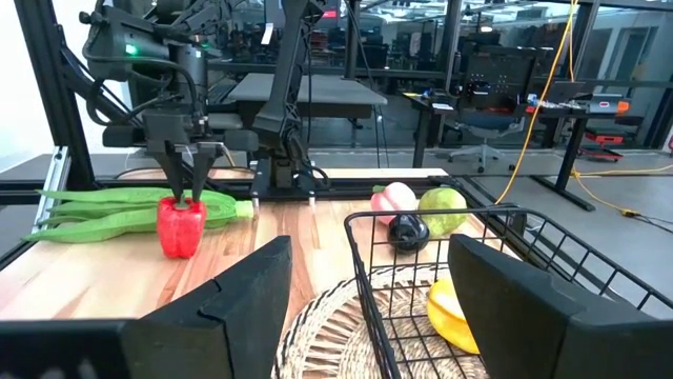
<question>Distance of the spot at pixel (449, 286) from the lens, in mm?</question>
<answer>Its depth is about 365 millimetres.</answer>
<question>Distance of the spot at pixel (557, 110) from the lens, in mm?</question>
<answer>Its depth is about 2301 millimetres.</answer>
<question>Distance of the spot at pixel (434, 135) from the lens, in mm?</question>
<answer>Its depth is about 3528 millimetres.</answer>
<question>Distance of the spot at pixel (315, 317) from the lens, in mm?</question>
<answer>Its depth is about 378 millimetres.</answer>
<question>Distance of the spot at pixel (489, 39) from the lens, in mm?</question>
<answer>Its depth is about 3419 millimetres.</answer>
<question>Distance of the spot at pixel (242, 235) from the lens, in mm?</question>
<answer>Its depth is about 531 millimetres.</answer>
